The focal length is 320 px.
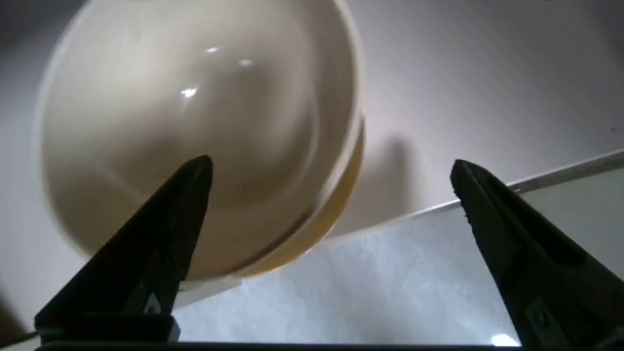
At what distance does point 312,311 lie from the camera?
22.53 inches

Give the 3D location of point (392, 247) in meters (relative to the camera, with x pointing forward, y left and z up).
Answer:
(0.553, -0.141, -0.126)

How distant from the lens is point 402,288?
0.542m

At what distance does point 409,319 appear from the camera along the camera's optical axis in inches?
21.02

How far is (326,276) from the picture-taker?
573mm

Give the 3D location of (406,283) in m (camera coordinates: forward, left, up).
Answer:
(0.541, -0.161, -0.185)

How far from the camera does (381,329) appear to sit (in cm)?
54.3

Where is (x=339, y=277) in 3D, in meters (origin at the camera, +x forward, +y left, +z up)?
(0.567, -0.051, -0.183)

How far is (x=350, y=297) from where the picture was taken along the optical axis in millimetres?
560

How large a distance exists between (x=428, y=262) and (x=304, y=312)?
236 mm

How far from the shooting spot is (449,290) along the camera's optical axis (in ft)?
1.721

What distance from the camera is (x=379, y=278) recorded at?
0.552 meters

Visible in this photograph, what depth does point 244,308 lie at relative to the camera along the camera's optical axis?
0.601m

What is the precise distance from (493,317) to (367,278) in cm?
20.6
